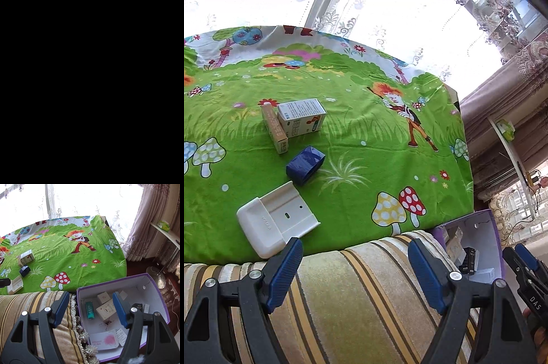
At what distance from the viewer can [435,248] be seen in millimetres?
213

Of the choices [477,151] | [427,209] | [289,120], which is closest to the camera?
[289,120]

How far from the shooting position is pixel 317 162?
0.214 metres

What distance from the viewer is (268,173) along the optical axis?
20.2 centimetres

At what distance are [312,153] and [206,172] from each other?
0.153 metres

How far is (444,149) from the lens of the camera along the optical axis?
430 mm

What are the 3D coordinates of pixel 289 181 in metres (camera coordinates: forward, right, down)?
(0.194, -0.092, -0.001)

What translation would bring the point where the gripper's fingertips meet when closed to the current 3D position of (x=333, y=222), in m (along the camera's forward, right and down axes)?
(0.086, -0.032, 0.009)

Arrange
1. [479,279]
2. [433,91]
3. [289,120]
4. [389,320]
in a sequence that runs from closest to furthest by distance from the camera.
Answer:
[389,320] → [289,120] → [479,279] → [433,91]

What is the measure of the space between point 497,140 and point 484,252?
51.85 inches

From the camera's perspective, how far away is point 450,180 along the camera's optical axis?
386mm

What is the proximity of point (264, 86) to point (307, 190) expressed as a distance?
0.250 metres

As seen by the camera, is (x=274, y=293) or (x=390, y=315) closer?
(x=274, y=293)

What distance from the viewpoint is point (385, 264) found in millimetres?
162

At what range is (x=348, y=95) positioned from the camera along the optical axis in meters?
0.361

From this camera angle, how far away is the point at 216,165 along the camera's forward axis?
166mm

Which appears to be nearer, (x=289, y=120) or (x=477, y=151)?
(x=289, y=120)

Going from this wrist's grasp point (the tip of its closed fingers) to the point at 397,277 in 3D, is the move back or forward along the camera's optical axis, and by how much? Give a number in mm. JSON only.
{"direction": "forward", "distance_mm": 21}

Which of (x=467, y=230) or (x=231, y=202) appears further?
(x=467, y=230)

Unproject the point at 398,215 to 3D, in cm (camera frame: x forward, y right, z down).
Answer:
(26.6, 5.2, 5.3)

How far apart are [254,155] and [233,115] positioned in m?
0.100

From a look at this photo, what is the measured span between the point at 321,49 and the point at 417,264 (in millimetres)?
593

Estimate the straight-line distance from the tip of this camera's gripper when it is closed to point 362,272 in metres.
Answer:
0.046

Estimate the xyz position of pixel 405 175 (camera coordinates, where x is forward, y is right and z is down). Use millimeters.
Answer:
(315, 73, -13)

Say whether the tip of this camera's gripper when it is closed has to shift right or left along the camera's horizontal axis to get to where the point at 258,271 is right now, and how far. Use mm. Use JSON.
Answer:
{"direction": "left", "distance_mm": 45}

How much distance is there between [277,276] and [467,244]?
0.588 m

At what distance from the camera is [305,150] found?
21.6 cm
